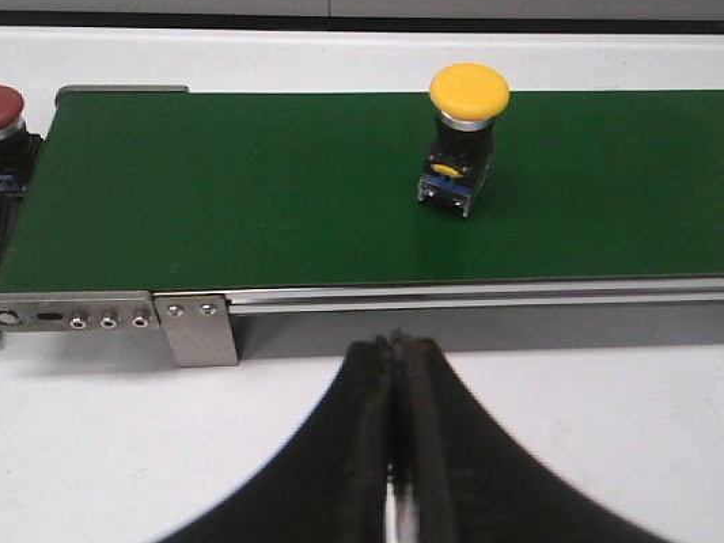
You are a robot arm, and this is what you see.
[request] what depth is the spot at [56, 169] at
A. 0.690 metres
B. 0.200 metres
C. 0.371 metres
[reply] C.
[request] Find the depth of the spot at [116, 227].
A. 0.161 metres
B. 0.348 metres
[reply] B.
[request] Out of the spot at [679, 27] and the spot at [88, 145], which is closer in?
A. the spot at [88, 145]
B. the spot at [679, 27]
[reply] A.
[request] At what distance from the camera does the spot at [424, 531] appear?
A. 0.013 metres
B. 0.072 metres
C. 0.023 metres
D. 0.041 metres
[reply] B.
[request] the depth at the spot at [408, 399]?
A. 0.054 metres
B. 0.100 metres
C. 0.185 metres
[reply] B.
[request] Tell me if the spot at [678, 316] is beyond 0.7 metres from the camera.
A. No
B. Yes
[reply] A.
